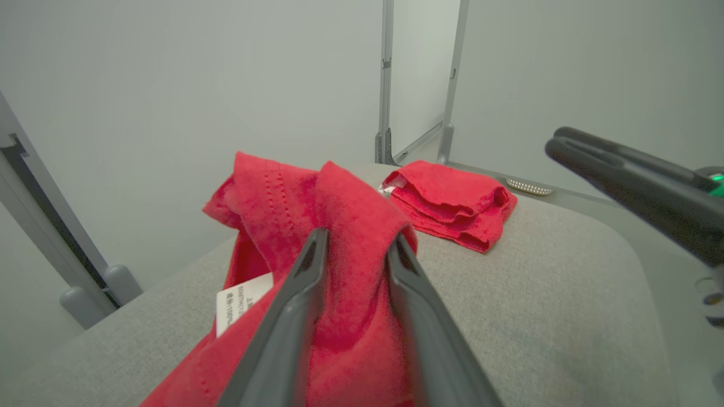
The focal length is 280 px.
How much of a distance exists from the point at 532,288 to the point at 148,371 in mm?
367

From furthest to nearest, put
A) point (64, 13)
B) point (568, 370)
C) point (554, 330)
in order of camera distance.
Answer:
point (64, 13)
point (554, 330)
point (568, 370)

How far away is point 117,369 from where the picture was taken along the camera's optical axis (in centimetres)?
20.4

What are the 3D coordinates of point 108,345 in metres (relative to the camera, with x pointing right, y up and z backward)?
(-0.214, -0.109, -0.222)

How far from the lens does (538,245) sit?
1.169 feet

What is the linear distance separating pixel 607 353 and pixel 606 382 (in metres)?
0.028

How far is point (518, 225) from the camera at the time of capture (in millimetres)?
383

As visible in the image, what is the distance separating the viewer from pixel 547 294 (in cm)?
29.6

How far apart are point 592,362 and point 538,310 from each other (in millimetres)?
59

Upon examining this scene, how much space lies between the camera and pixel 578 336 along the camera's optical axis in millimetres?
257

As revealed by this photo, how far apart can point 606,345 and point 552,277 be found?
85 millimetres

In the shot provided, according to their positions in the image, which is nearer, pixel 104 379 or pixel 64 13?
pixel 104 379

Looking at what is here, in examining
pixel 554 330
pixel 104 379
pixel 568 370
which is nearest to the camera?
pixel 104 379

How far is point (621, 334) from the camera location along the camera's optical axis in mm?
251

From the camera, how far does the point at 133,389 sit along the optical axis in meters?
0.192

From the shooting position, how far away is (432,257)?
32.3 centimetres

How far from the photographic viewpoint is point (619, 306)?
27.6 centimetres

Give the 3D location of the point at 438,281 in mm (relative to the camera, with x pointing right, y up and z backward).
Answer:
(80, -70, -296)

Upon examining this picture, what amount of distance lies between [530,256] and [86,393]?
0.442 metres

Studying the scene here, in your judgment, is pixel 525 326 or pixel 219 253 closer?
pixel 525 326

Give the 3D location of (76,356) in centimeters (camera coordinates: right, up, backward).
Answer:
(-23.5, -11.6, -21.3)

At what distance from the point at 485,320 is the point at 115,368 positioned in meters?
0.314
